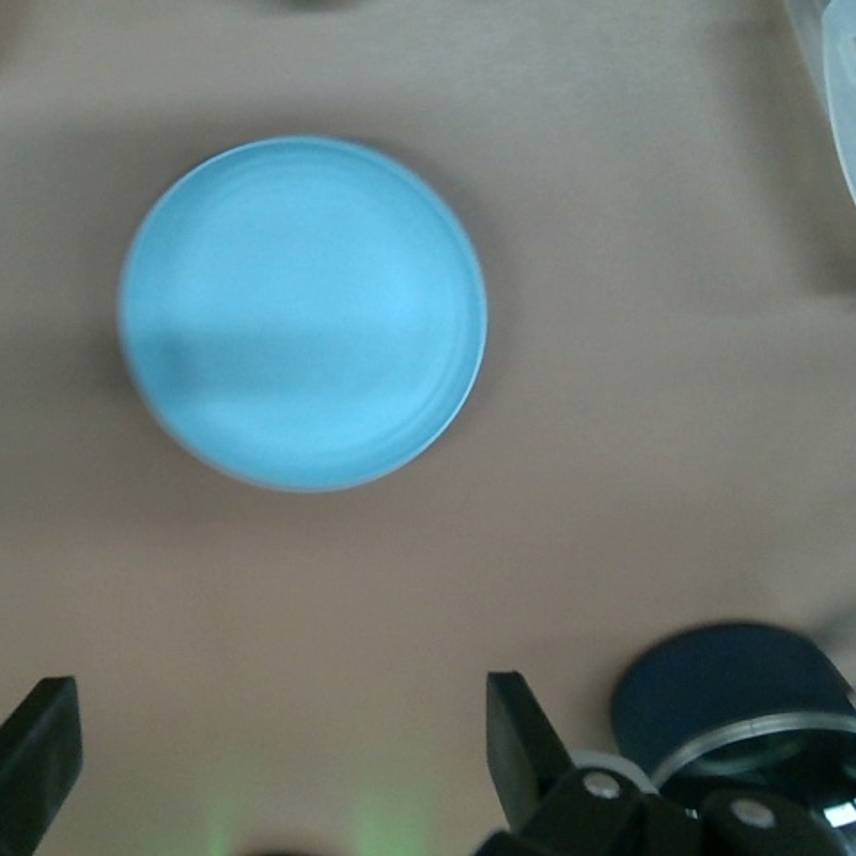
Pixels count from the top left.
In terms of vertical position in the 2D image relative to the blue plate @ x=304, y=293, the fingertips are further down.
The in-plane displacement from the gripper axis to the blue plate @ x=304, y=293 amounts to 0.1 inches to the left and 4.3 inches up.
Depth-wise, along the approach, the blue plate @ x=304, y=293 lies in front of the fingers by 9.4 inches.
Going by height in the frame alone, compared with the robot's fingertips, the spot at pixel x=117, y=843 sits lower.
